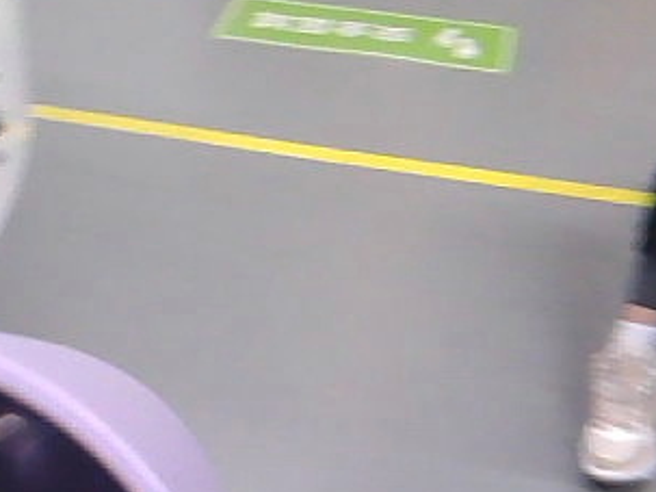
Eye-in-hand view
The spot at 247,397 lies at roughly 5.8 ft from the camera.
The spot at 79,367 appears at a camera distance of 0.4 ft.
The spot at 390,345 sits 6.3 ft from the camera.
The spot at 390,345 and the spot at 278,239 sit about 1.2 ft from each other.
The direct distance between the spot at 289,274 and the spot at 247,397 works out to 1.2 ft.
The camera depth at the spot at 644,319 is 5.8 ft.
